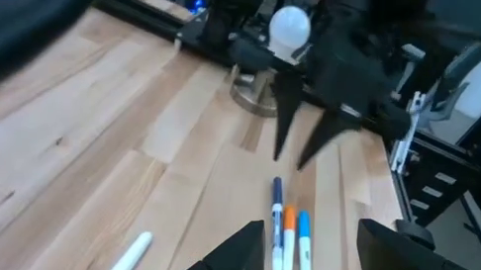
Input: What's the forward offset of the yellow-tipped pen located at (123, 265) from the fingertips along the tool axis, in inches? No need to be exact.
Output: 4 in ahead.
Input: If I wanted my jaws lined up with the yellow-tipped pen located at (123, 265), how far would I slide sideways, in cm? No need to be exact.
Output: 13 cm left, approximately.
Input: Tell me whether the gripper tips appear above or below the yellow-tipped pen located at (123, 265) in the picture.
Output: The gripper tips appear above the yellow-tipped pen located at (123, 265) in the picture.
